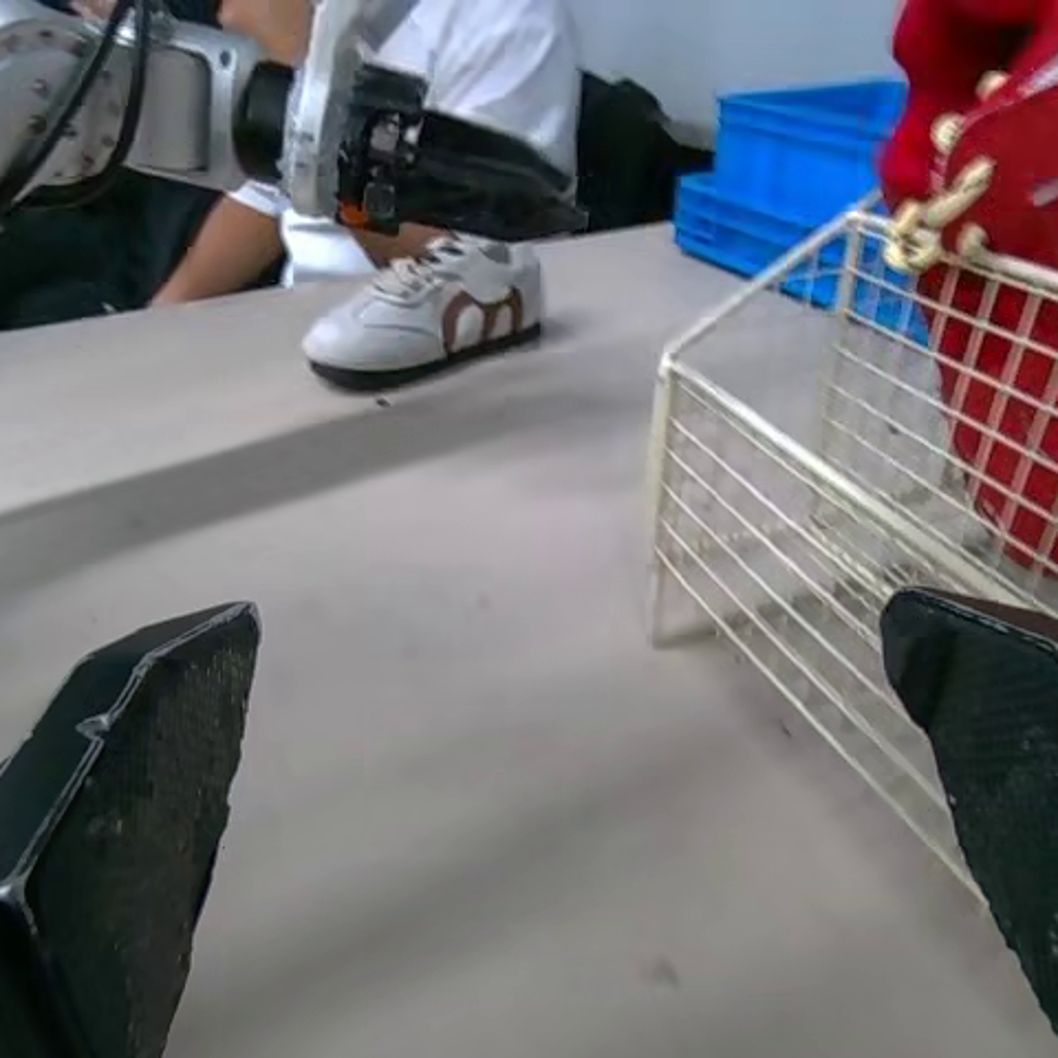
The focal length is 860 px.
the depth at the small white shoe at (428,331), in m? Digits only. 0.492
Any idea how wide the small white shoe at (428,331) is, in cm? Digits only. 6.7
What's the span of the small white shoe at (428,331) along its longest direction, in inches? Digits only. 6.0
